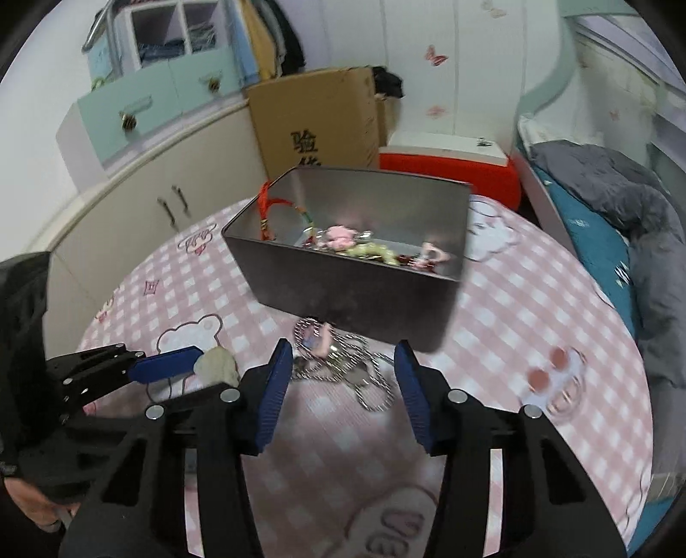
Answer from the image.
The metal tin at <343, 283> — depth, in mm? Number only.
136

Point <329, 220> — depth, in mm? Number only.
231

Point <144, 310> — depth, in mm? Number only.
210

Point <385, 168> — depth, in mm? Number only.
1262

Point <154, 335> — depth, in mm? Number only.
188

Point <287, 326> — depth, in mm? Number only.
183

